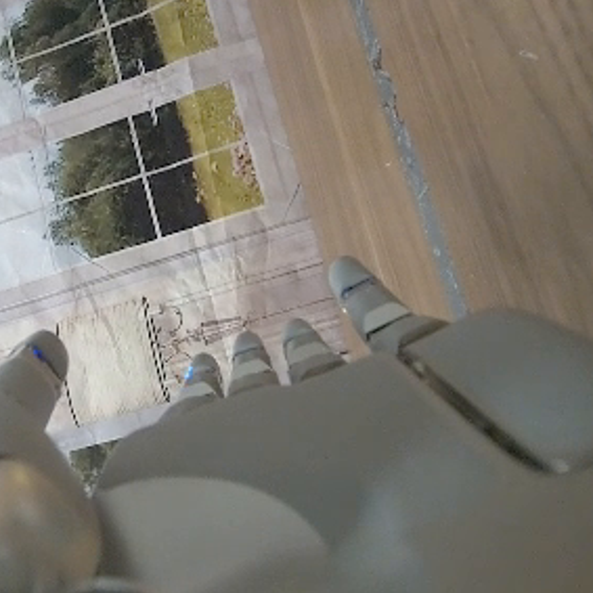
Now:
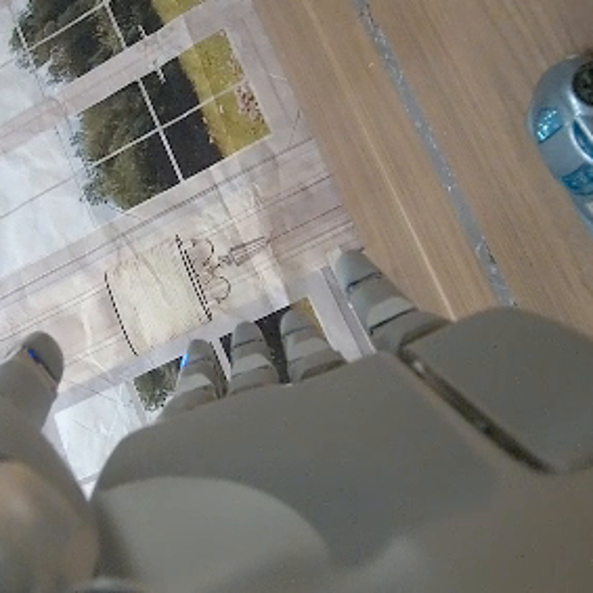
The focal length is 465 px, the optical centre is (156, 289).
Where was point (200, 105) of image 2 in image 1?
[191, 158]
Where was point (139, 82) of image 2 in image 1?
[129, 120]
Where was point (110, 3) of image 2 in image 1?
[111, 29]
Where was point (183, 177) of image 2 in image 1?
[161, 233]
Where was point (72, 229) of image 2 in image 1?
[29, 267]
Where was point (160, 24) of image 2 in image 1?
[162, 62]
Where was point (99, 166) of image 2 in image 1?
[71, 203]
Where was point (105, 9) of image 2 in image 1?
[106, 35]
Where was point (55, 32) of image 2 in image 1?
[48, 49]
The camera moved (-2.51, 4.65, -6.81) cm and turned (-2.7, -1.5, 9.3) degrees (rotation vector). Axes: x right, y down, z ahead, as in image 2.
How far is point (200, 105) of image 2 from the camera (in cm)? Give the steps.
Match in image 1: (191, 158)
Lens distortion: small, but non-square pixels can throw off triangulation
Depth by eye ≈ 57.9 cm
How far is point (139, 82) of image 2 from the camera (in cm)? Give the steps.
Match in image 1: (129, 120)
Lens distortion: small, but non-square pixels can throw off triangulation
Depth by eye ≈ 59.8 cm
